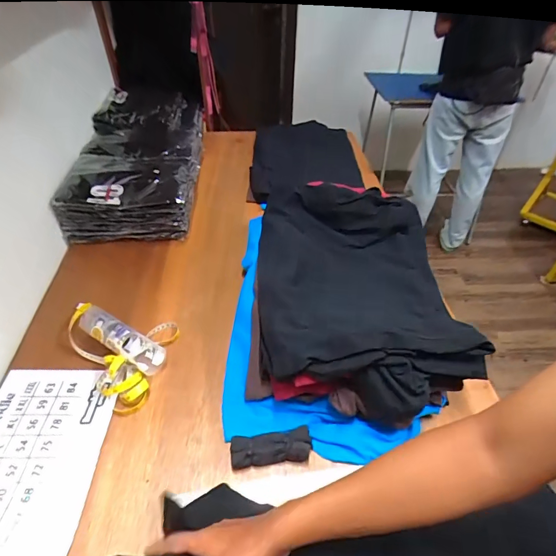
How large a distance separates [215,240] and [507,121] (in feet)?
5.674

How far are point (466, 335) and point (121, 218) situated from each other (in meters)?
0.793

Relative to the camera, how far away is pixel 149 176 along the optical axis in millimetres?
934

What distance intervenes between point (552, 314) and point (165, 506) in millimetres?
2166

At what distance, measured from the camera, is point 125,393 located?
0.635 m

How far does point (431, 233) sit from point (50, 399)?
2.215 m

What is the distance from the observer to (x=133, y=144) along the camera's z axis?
1158 mm

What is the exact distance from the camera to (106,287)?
2.972ft

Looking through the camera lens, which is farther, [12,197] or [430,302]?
[12,197]

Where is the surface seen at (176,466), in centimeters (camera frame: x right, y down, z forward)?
(-15.9, 29.5, 58.6)

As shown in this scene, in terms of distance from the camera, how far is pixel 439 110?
1850 millimetres

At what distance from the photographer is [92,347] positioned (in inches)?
28.46

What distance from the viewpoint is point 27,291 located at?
1.354 m

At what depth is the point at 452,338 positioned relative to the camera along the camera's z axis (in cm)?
57.2

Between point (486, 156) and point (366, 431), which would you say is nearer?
point (366, 431)

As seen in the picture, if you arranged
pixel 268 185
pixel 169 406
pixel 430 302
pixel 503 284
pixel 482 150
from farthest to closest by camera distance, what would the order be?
pixel 503 284
pixel 482 150
pixel 268 185
pixel 430 302
pixel 169 406

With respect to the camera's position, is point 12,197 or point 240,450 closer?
point 240,450

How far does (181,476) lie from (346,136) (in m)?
1.359

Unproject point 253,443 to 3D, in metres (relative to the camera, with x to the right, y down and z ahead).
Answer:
(-0.038, 0.259, 0.586)

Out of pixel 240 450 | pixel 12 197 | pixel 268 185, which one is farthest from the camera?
pixel 12 197

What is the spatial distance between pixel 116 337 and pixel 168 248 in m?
0.335

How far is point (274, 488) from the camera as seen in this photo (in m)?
0.567

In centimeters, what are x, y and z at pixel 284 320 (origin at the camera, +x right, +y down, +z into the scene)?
(1.1, 7.1, 61.6)
